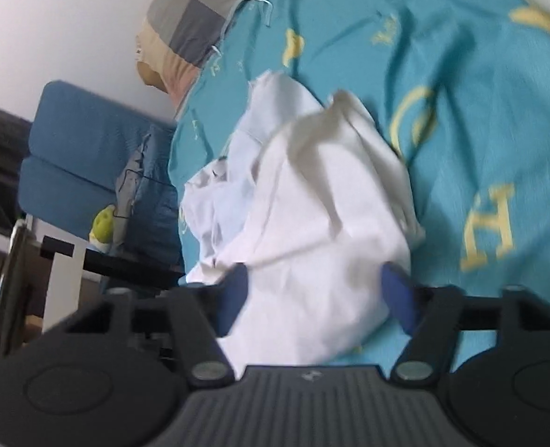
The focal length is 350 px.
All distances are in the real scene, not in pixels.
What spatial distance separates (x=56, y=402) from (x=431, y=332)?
2.96 inches

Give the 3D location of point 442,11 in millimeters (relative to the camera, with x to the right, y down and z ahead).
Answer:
(168, -214, 278)

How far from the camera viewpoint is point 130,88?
126.7 cm

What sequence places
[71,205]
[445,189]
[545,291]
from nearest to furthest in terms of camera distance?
[545,291], [445,189], [71,205]

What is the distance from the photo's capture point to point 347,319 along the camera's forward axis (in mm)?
211

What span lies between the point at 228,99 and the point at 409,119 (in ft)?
1.604

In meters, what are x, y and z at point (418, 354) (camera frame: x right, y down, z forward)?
(0.027, 0.026, 0.061)

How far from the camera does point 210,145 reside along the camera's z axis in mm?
685

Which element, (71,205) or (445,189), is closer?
(445,189)

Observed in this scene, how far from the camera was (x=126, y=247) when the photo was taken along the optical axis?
45.95 inches

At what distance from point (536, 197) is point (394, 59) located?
0.672ft

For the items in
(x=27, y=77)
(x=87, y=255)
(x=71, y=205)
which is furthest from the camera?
(x=71, y=205)

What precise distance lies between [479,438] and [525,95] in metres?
0.243

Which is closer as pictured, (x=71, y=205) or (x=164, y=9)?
(x=164, y=9)

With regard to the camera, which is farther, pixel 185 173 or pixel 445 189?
pixel 185 173

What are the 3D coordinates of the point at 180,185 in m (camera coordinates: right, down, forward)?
(-0.214, -0.083, 0.765)

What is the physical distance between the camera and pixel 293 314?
0.763ft

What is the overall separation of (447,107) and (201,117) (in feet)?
2.120

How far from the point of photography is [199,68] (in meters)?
0.921

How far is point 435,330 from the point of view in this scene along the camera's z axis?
6.9 cm

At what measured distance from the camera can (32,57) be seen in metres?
1.045

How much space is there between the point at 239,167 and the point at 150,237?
3.015 ft

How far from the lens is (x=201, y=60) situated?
909 mm
